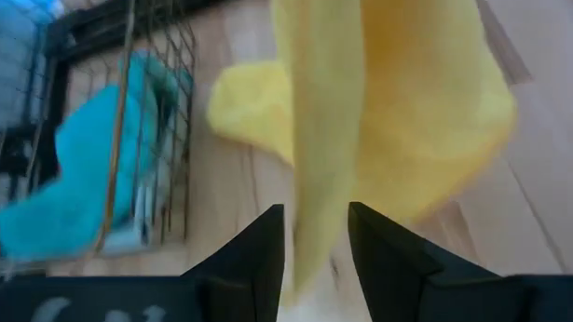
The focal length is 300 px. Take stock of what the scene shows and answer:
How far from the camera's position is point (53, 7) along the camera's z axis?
44.6 cm

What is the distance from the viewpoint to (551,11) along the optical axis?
0.25m

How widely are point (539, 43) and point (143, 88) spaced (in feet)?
1.04

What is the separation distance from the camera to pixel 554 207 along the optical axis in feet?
0.67

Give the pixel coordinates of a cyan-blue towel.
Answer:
[71, 181]

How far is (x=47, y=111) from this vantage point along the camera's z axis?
374 millimetres

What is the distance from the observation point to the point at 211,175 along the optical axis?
29.1cm

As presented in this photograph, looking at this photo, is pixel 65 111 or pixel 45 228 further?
pixel 65 111

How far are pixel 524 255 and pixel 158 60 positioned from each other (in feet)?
1.04

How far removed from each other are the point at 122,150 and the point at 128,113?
2.8cm

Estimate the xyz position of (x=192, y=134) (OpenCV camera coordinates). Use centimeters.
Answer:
(-9.8, -2.7, 31.3)

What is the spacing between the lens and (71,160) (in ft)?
0.88

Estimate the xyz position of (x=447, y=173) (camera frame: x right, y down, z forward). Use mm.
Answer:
(116, 9, 216)

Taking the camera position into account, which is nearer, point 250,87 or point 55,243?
point 55,243

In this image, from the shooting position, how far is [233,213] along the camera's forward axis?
271mm

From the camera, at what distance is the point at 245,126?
0.910 ft

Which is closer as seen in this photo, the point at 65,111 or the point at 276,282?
the point at 276,282

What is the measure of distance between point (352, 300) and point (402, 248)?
17.5cm
